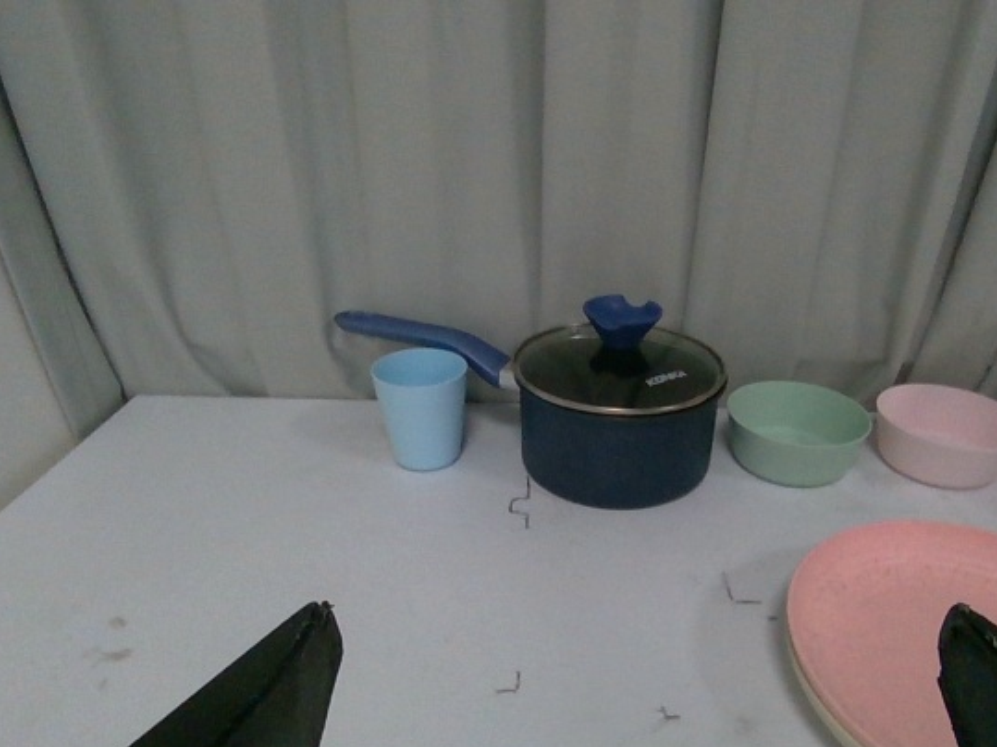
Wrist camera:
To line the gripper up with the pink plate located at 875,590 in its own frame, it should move 19.8 centimeters right and 24.6 centimeters down.
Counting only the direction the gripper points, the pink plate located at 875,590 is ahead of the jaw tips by 29.1 centimeters.
